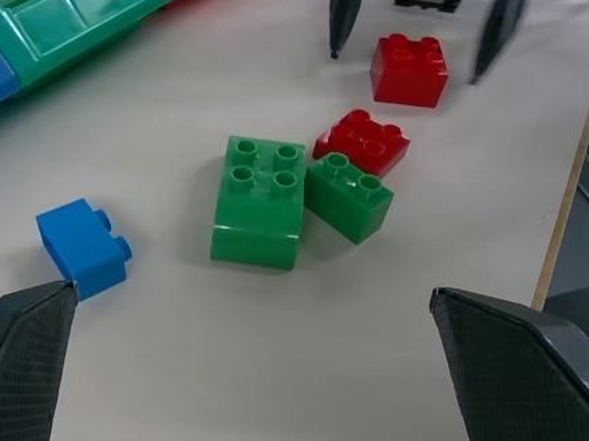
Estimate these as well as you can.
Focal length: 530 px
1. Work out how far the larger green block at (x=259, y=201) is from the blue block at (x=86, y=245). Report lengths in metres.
0.064 m
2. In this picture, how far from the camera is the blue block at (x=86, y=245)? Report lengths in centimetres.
18.3 cm
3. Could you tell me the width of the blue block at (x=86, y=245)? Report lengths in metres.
0.022 m
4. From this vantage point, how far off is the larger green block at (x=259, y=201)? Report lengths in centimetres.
19.4 cm
